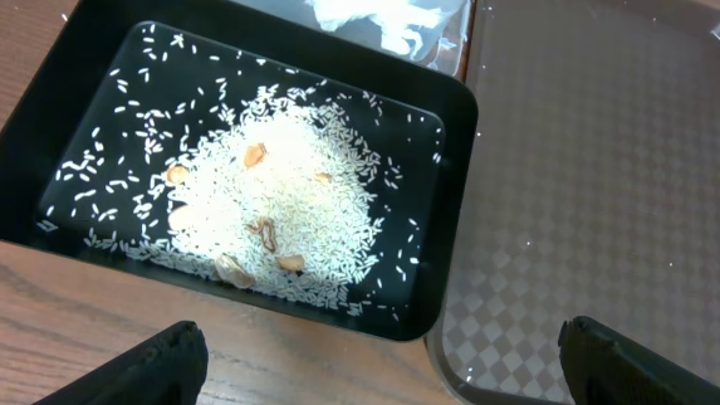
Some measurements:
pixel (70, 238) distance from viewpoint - 26.7 centimeters
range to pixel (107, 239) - 27.0 centimeters
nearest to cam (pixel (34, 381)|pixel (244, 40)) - Pixel (34, 381)
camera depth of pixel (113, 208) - 27.5 centimeters
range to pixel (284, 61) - 31.6 centimeters
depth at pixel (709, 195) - 35.3 centimeters
